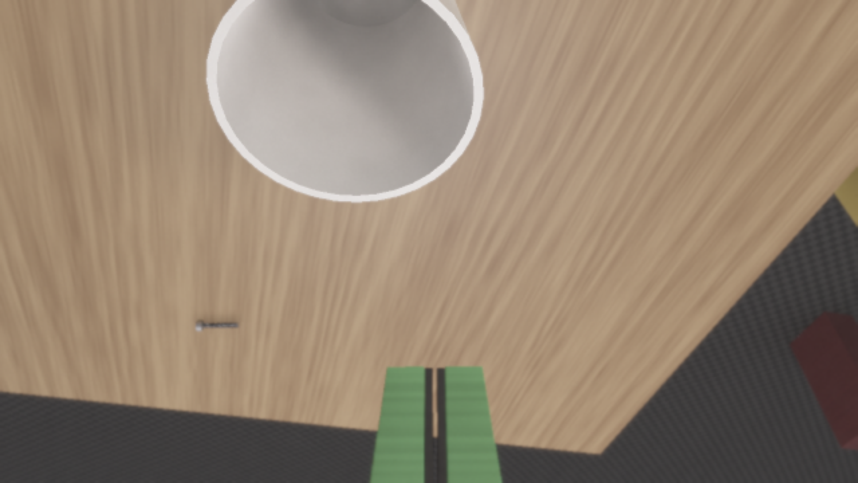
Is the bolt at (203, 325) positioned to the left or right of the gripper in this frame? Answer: Left.
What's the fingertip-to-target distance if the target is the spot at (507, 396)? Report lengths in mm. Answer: Approx. 430 millimeters.
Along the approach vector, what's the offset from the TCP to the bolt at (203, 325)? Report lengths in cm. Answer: Approx. 22.0 centimeters.
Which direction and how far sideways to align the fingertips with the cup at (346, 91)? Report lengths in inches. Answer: 1.4 inches left.
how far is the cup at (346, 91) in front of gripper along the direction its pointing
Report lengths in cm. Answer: Approx. 17.1 centimeters.
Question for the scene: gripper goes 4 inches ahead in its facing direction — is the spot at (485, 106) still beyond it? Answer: Yes.
